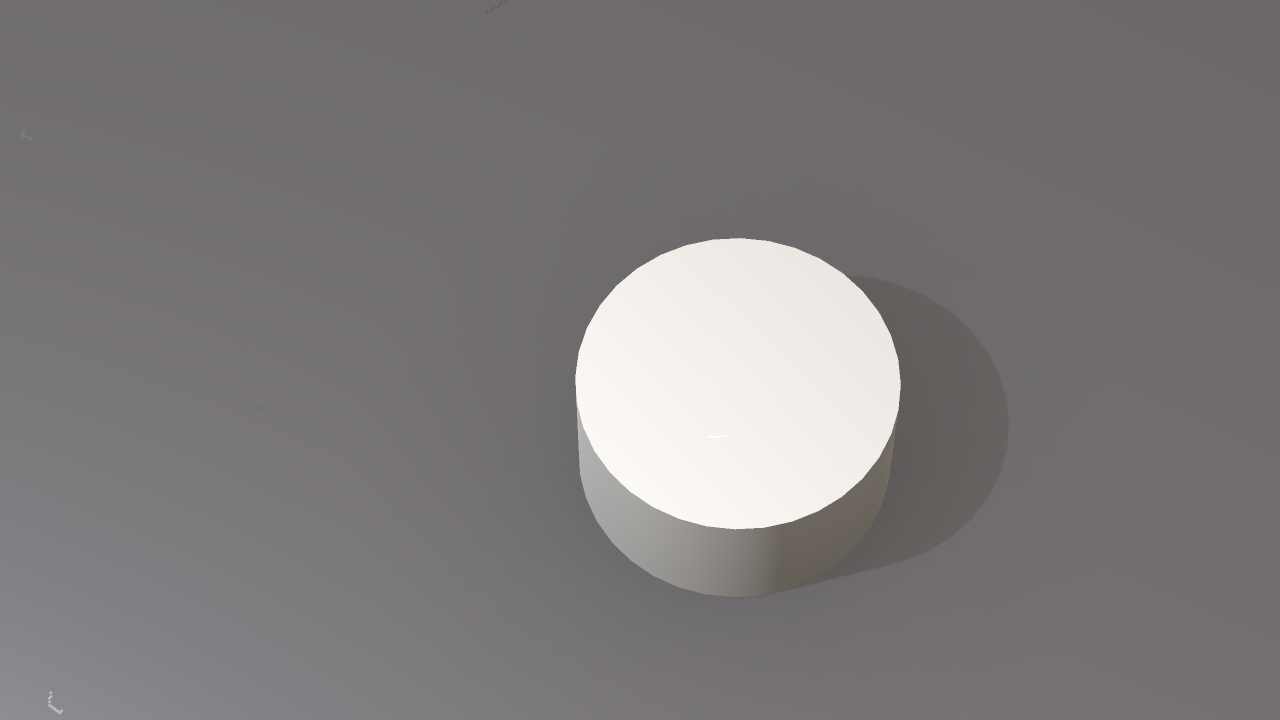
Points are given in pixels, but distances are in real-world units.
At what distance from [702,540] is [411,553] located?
5.3cm

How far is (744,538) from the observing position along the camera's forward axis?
56.2 centimetres

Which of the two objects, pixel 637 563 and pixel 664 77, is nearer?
pixel 637 563

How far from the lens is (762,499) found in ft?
1.840

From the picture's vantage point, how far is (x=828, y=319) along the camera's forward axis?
0.575 meters

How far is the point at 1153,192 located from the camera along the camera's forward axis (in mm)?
618

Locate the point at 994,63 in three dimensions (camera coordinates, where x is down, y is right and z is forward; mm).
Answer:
(-53, 63, 630)

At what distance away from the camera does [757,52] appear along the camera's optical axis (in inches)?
24.84

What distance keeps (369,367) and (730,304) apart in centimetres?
6.7

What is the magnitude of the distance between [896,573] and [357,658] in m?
0.090

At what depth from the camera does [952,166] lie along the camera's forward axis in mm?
620

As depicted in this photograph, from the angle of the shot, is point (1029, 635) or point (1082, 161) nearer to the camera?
point (1029, 635)

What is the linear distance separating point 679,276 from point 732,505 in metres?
0.042

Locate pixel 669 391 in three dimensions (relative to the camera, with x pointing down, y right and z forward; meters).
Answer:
(0.005, 0.005, 0.570)

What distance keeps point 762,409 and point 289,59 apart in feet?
0.395

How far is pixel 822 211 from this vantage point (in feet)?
2.022

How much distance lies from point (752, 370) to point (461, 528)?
0.189ft

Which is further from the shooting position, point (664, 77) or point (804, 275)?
point (664, 77)

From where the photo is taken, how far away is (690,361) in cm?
57.2

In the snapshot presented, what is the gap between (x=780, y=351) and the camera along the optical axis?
573 millimetres

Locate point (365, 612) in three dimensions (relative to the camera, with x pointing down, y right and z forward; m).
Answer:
(0.042, -0.045, 0.582)
